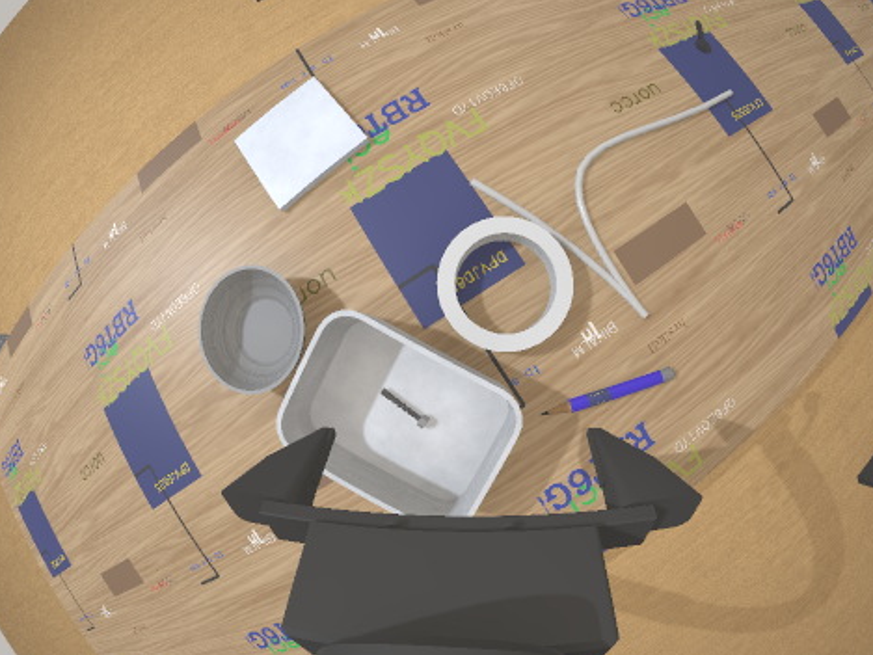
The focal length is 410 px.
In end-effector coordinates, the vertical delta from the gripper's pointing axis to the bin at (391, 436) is 4.8 inches down.
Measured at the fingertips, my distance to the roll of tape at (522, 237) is 7.5 inches.
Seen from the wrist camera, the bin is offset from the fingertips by 2.5 inches left.
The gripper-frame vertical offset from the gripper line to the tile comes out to 3.6 inches up.
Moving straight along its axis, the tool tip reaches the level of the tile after 9.6 inches.
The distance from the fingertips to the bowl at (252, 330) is 9.7 inches.
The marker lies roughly 7.6 inches from the fingertips.
